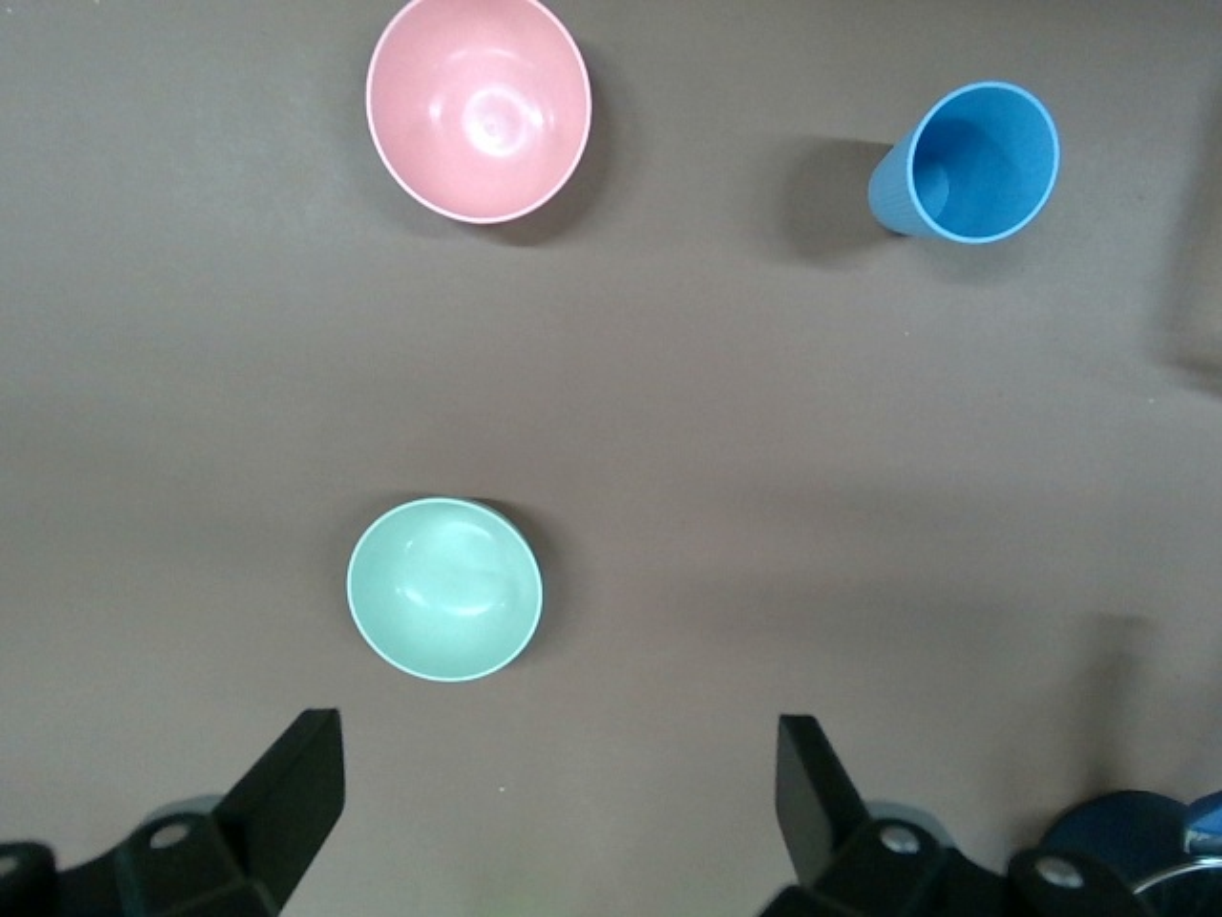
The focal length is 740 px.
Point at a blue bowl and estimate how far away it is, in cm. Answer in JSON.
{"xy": [443, 574], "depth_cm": 56.0}
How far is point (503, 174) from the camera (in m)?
0.49
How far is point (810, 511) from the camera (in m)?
0.55
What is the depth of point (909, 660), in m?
0.58
